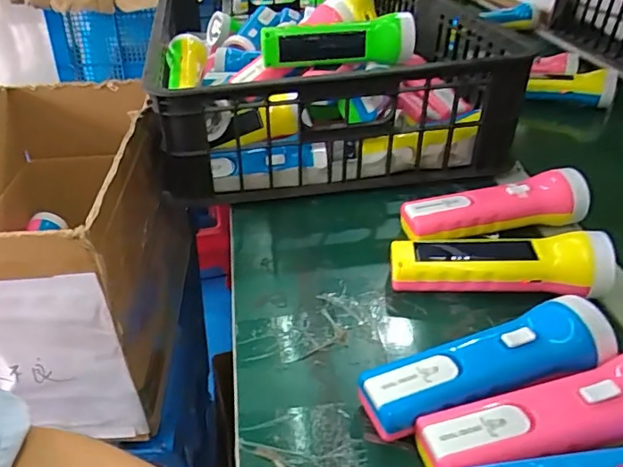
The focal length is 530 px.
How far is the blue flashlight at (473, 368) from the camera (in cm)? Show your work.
Endpoints: (364, 411), (609, 321)
Physical span ≈ 17.4 cm
Span in pixels = √((609 − 364)² + (411 − 321)²) = 261 px
Depth = focal length × physical span / span in pixels = 530 × 17.4 / 261 = 35.3 cm
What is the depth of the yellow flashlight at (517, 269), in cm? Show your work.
Endpoints: (390, 264), (617, 264)
Physical span ≈ 18.6 cm
Span in pixels = 617 − 390 = 227 px
Depth = focal length × physical span / span in pixels = 530 × 18.6 / 227 = 43.4 cm
